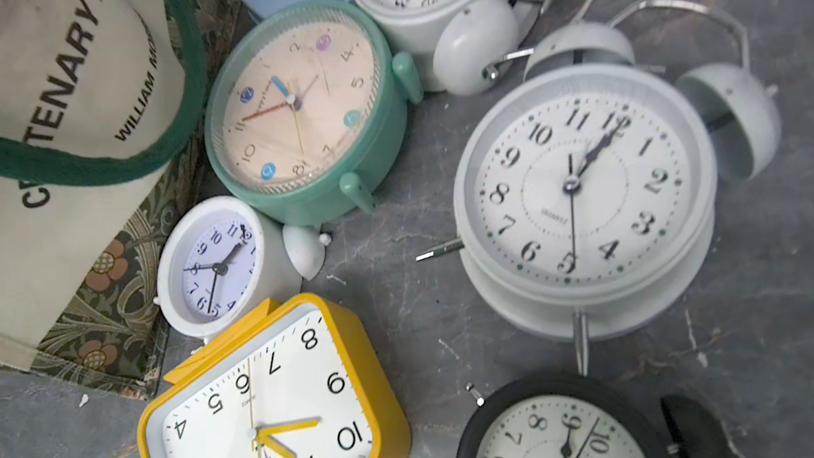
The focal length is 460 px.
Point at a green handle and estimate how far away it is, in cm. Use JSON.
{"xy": [404, 65], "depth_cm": 25.1}
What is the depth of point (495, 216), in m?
0.22
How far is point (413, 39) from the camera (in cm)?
26.1
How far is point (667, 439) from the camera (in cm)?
20.0
